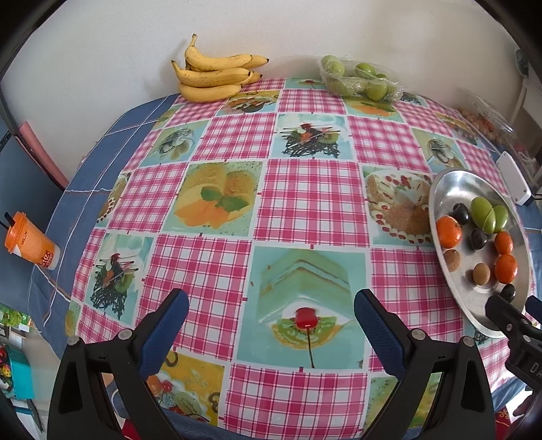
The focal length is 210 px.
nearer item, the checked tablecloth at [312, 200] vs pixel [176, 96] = checked tablecloth at [312, 200]
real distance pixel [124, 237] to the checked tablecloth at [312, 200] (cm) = 26
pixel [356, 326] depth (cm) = 16
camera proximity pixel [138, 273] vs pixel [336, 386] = pixel [336, 386]
